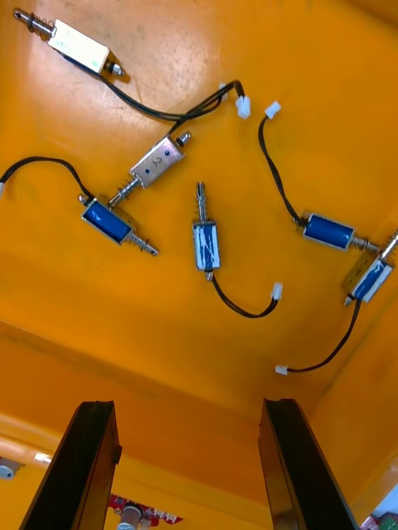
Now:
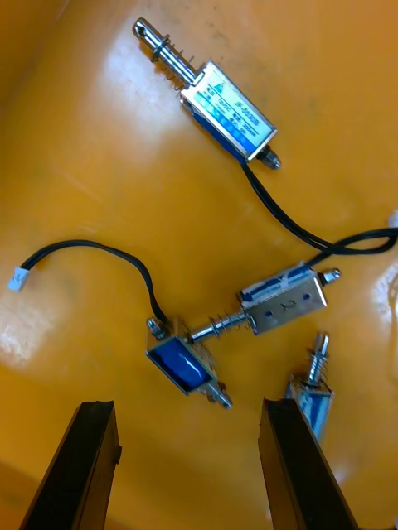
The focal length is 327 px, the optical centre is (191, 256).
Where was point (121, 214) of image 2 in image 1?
[48, 135]
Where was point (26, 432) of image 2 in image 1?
[36, 305]
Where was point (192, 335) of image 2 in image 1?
[110, 201]
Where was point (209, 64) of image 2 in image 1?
[56, 20]
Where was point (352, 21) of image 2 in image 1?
out of view
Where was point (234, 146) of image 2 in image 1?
[89, 67]
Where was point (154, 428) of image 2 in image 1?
[116, 285]
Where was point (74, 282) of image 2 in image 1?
[34, 189]
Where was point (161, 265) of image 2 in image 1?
[82, 163]
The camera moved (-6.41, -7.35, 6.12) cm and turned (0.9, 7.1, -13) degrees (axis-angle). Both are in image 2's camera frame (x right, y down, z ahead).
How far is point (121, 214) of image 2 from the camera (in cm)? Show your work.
In image 1: (48, 135)
Lens distortion: small
Without the rotation = (48, 135) rotated by (-0.9, -7.1, 13) degrees = (31, 99)
Disparity in y = 99 - 214 = -115 px
Pixels from centre = 99 - 256 = -157 px
Depth = (focal length * move down - pixels from centre * move ahead) / disparity = (327 * (-7.35) - (-157) * 6.12) / (-115) = (-2403.45 - (-960.84)) / (-115) = -1442.61 / (-115) = 12.5 cm
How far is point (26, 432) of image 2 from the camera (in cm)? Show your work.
In image 1: (36, 305)
Lens distortion: small
Without the rotation = (36, 305) rotated by (-0.9, -7.1, 13) degrees = (-25, 270)
Disparity in y = 270 - 432 = -162 px
Pixels from centre = 270 - 256 = 14 px
Depth = (focal length * move down - pixels from centre * move ahead) / disparity = (327 * (-7.35) - 14 * 6.12) / (-162) = (-2403.45 - 85.68) / (-162) = -2489.13 / (-162) = 15.4 cm
